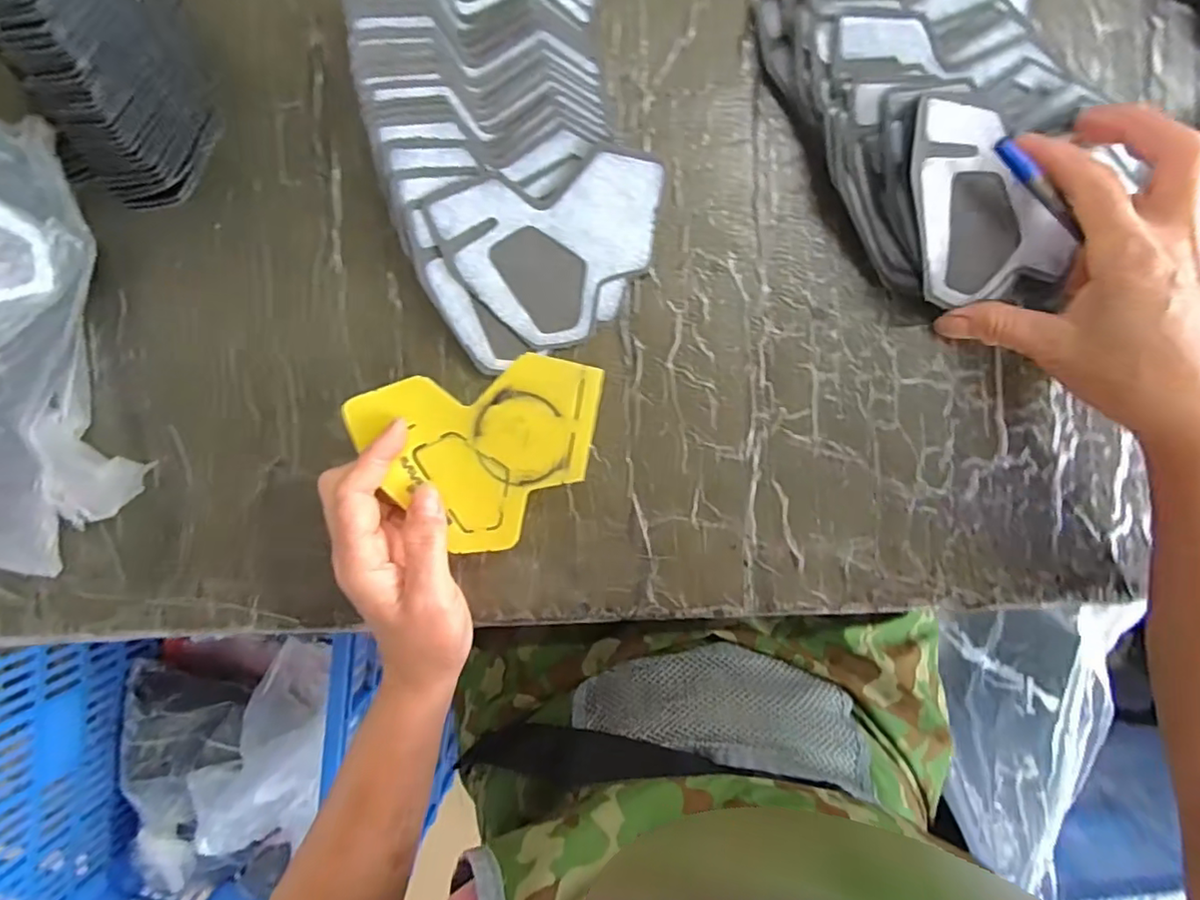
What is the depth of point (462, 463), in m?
0.305
